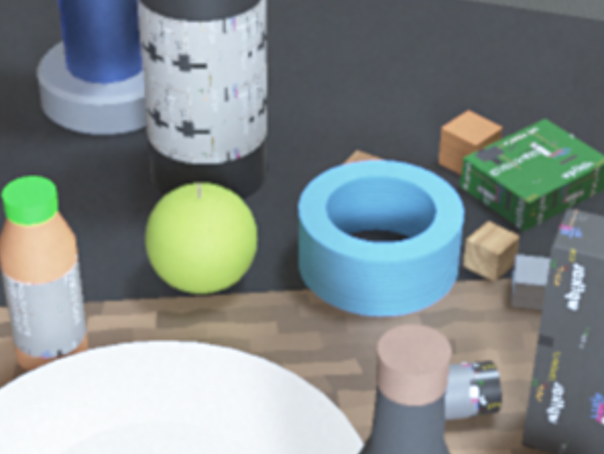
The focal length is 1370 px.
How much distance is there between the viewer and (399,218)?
0.980 m

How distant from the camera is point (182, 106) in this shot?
96.2 centimetres

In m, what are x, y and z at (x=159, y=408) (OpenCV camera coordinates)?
(-0.087, 0.111, 0.840)

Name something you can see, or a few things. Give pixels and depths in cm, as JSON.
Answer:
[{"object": "box", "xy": [535, 174], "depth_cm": 100.3}]

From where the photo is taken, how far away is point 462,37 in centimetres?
121.1

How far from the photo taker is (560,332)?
0.762 m

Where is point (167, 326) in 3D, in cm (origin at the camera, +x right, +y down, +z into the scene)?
(-8.8, 6.6, 90.8)

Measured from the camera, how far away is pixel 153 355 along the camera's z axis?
862 mm

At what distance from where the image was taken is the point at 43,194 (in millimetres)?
810

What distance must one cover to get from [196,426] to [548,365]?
21.6 cm

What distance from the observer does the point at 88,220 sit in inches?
39.39

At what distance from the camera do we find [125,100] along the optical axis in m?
1.068
